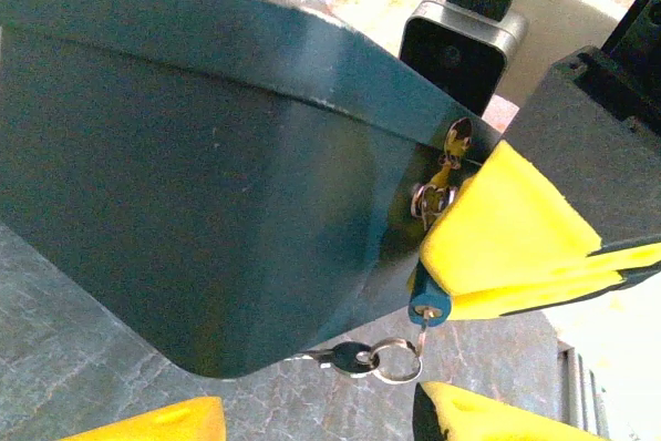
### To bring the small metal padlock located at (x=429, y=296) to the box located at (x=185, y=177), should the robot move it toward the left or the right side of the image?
left

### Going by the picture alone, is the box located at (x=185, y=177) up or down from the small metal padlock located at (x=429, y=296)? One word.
up

